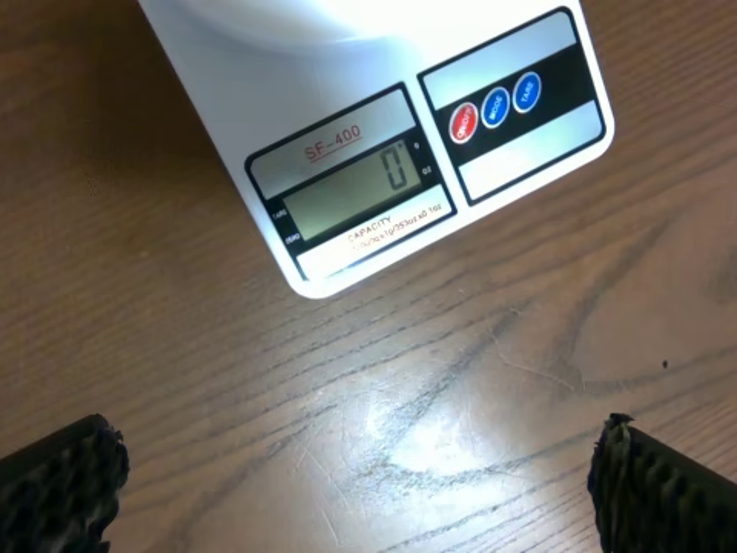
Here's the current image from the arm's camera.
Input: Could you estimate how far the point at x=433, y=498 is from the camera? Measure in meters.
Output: 0.233 meters.
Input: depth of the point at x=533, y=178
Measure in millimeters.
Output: It's 207 millimeters away.
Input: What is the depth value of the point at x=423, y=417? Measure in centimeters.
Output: The point at x=423, y=417 sits about 22.8 centimeters away.
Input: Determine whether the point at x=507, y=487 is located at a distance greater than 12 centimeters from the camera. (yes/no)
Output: yes
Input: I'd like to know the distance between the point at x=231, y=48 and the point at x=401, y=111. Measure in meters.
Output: Best guess: 0.065 meters.
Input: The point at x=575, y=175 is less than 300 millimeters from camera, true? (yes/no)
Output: yes
